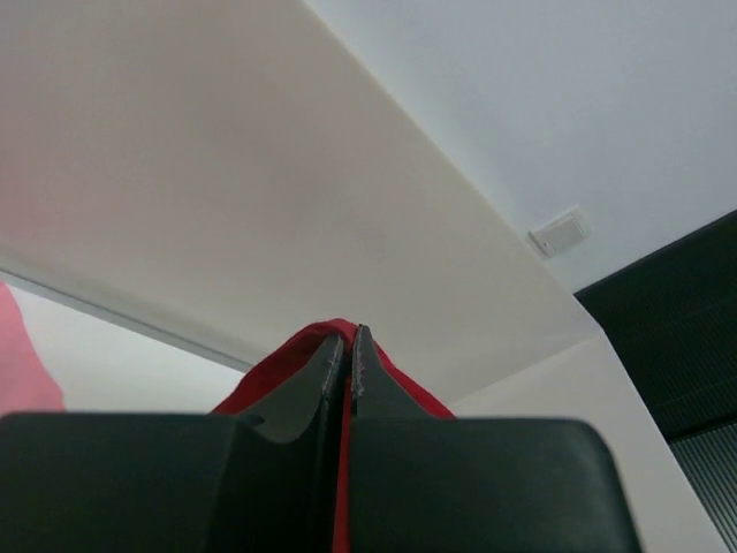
Distance from the point at (703, 297) to the point at (586, 171) in mm? A rough figure will do.
Answer: Best guess: 2082 mm.
More than 1700 mm between the camera and the point at (325, 272)?
Answer: No
What distance is the point at (662, 384) from the camera at in mm? A rough figure will do.
Answer: Depth: 2334 mm.
